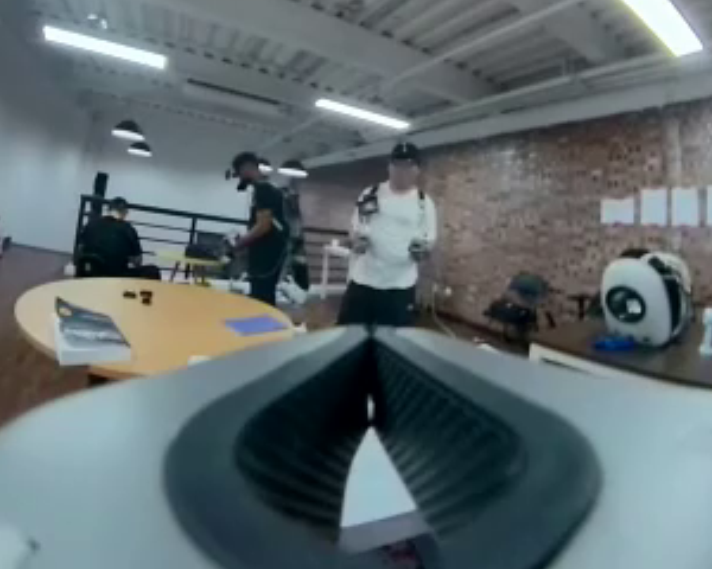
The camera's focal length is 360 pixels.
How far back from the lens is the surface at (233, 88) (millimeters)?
The surface at (233, 88) lies at roughly 3863 millimeters from the camera.
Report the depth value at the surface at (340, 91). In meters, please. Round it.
The surface at (340, 91) lies at roughly 4.29 meters from the camera.
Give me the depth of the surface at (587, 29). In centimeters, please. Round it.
The depth of the surface at (587, 29) is 192 centimeters.
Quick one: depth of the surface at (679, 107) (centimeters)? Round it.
Relative to the camera, the surface at (679, 107) sits at a depth of 202 centimeters.
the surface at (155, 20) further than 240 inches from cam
nope
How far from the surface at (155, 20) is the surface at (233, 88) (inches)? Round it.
The Euclidean distance from the surface at (233, 88) to the surface at (155, 20) measures 52 inches.
